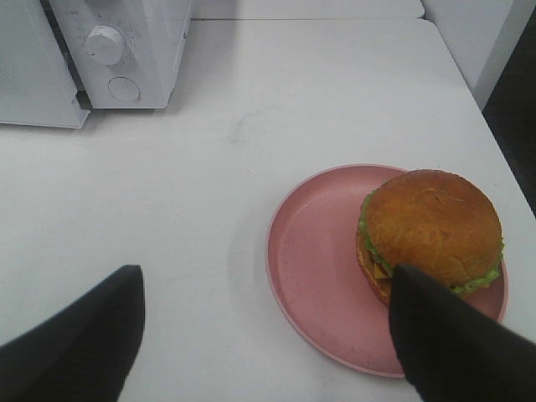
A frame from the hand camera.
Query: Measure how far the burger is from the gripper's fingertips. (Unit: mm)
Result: 212
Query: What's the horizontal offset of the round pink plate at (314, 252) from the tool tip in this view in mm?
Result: 48 to the right
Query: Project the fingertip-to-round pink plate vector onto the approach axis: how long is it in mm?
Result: 240
